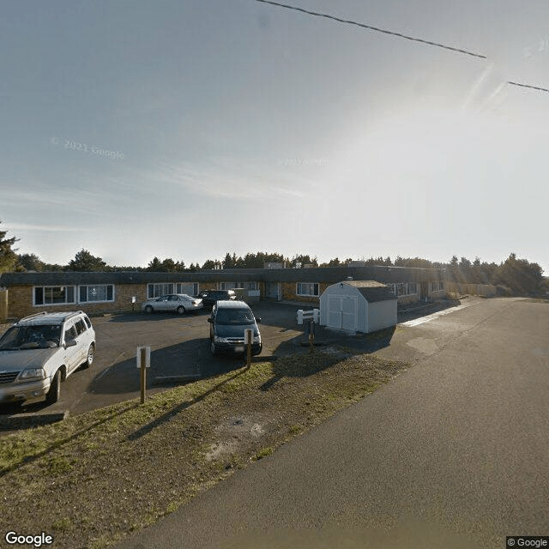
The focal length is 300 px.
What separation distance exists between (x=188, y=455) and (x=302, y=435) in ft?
7.47

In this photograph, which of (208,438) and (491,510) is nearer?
(491,510)

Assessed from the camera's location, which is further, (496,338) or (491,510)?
(496,338)

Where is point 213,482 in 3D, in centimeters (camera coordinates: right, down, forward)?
(-97, 328, 475)

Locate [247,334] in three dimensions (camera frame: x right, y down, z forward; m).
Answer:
(-0.95, 2.12, 10.53)

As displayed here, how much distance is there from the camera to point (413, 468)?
5.14m

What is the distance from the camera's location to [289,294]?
3334cm

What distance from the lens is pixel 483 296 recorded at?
4434 cm

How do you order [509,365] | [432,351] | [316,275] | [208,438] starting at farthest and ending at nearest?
[316,275] → [432,351] → [509,365] → [208,438]

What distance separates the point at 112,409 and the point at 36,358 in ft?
7.54

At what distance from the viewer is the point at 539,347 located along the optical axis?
13867 mm

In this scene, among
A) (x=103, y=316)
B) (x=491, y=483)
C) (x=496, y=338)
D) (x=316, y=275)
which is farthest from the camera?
(x=316, y=275)

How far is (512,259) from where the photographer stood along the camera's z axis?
2333 inches

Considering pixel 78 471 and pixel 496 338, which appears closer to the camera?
pixel 78 471

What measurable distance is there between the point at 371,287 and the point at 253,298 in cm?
1839

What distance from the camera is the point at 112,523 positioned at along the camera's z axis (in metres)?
3.90

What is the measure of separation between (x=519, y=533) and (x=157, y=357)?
11.2 metres

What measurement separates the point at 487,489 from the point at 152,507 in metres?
5.01

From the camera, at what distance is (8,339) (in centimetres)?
829

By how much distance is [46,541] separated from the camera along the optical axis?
3627 mm

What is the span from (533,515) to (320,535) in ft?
9.78

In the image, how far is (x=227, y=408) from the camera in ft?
24.4

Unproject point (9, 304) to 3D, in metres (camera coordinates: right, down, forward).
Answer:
(-19.13, 2.20, 21.73)
